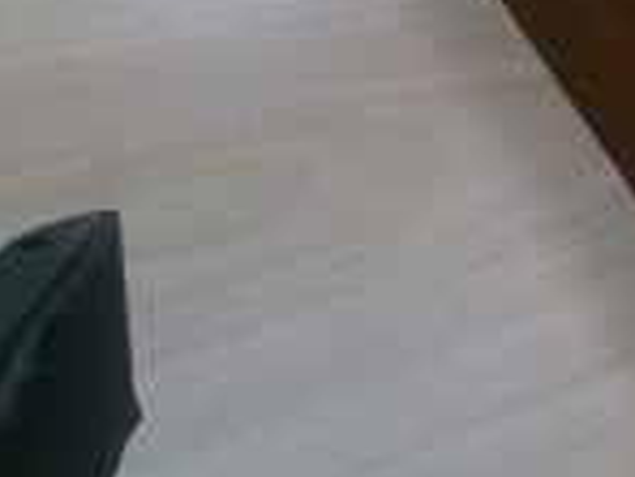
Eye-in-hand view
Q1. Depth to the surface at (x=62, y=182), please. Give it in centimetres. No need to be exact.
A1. 18 centimetres

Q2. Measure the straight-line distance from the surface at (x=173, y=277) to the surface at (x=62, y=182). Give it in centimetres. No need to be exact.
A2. 3 centimetres

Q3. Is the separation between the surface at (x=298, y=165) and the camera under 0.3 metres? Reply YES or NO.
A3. YES

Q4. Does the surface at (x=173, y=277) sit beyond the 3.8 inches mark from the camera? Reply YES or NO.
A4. YES

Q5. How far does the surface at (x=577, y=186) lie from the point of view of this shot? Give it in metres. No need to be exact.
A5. 0.20 metres

